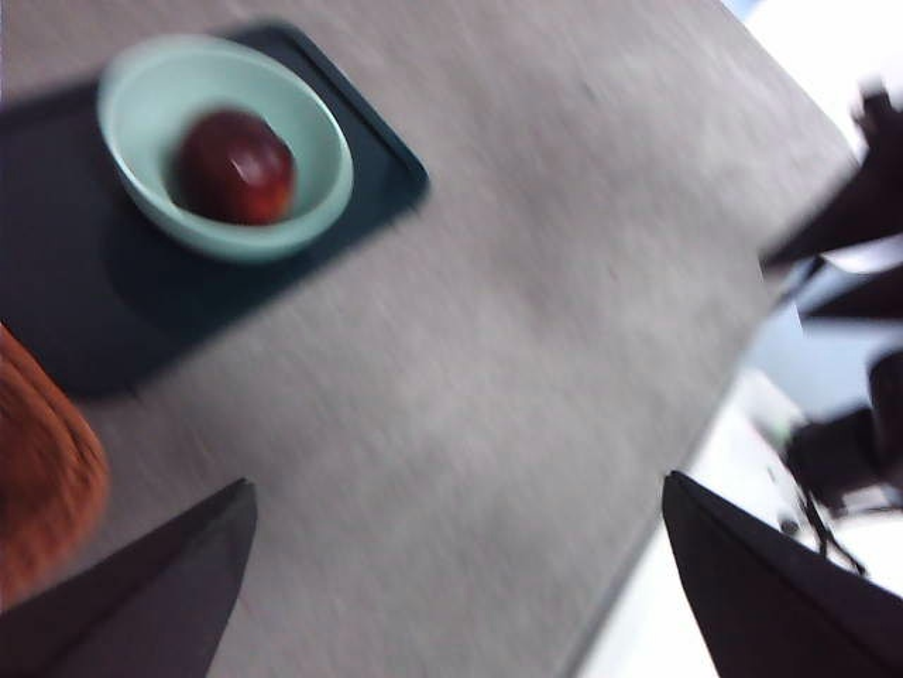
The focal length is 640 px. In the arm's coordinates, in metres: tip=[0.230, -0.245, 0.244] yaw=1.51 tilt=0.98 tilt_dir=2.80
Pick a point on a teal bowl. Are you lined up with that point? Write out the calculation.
Teal bowl: pixel (171, 78)
Going straight down, the gripper lands at: (281, 643)
Offset right in the image ≈ -0.109 m
Offset up in the image ≈ 0.267 m
Image right, in the arm's axes = (cos(yaw), sin(yaw)) = (cos(1.51), sin(1.51)) = (0.061, 0.998)
Image up, in the arm's axes = (-sin(yaw), cos(yaw)) = (-0.998, 0.061)
Move = offset right × image right + offset up × image up = -0.109 × (0.061, 0.998) + 0.267 × (-0.998, 0.061) = (-0.273, -0.092) m
Goal = tip + move = (0.230, -0.245) + (-0.273, -0.092) = (-0.043, -0.337) m
Length of the move = √((-0.273)² + (-0.092)²) = 0.288 m
Lined up (within 0.02 m)? 0.288 ≥ 0.02, so no
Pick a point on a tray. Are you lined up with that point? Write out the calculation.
Tray: pixel (102, 295)
Going straight down, the gripper lands at: (281, 643)
Offset right in the image ≈ -0.114 m
Offset up in the image ≈ 0.152 m
Image right, in the arm's axes = (cos(yaw), sin(yaw)) = (cos(1.51), sin(1.51)) = (0.061, 0.998)
Image up, in the arm's axes = (-sin(yaw), cos(yaw)) = (-0.998, 0.061)
Move = offset right × image right + offset up × image up = -0.114 × (0.061, 0.998) + 0.152 × (-0.998, 0.061) = (-0.159, -0.104) m
Goal = tip + move = (0.230, -0.245) + (-0.159, -0.104) = (0.071, -0.349) m
Length of the move = √((-0.159)² + (-0.104)²) = 0.190 m
Lined up (within 0.02 m)? 0.190 ≥ 0.02, so no
